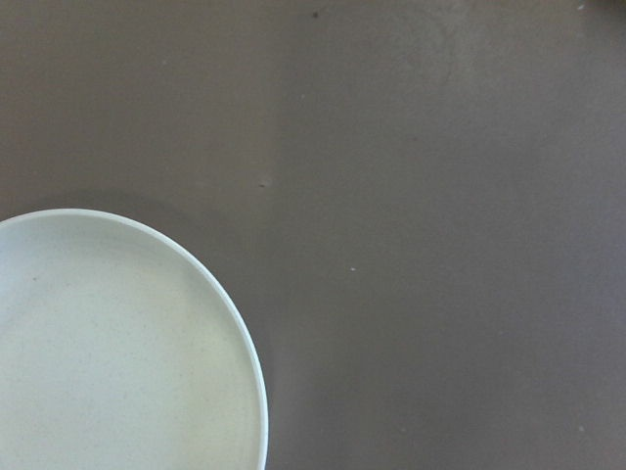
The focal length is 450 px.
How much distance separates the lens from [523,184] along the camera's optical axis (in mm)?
210

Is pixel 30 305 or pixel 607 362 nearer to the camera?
pixel 607 362

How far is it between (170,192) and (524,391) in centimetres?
19.3

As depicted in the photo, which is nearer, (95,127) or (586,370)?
(586,370)

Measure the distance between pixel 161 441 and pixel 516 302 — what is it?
181 millimetres

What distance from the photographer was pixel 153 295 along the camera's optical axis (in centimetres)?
22.1

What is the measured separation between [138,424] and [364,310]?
4.87 inches

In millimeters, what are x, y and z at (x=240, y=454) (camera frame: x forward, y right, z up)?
(210, -34, -103)

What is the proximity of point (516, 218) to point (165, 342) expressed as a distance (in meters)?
0.177

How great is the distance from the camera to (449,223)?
212 mm

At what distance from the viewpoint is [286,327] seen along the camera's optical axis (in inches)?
8.60

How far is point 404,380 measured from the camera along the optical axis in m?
0.212

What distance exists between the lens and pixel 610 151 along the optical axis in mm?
206

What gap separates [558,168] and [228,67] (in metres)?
0.165

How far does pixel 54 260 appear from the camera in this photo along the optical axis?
0.225 metres

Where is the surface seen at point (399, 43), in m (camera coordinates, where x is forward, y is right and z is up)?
(0.218, 0.041, 0.091)

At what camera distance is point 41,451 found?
0.226 meters

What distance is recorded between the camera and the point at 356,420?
0.213 m

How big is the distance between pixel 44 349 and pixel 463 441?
21.0 cm

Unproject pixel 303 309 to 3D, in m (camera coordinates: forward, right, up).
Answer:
(0.218, -0.005, -0.037)

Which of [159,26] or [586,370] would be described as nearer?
[586,370]
